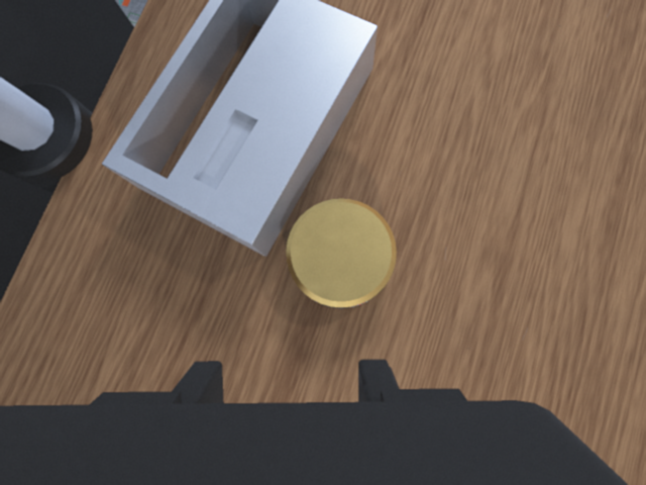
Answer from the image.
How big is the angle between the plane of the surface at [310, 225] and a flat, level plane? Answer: 0°
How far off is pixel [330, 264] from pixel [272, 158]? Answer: 0.091 metres
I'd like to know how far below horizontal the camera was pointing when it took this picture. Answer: 79°
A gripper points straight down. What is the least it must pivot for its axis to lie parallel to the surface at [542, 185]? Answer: 90°
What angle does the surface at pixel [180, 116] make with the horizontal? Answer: 90°
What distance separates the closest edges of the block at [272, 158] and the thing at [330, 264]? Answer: 0.014 metres
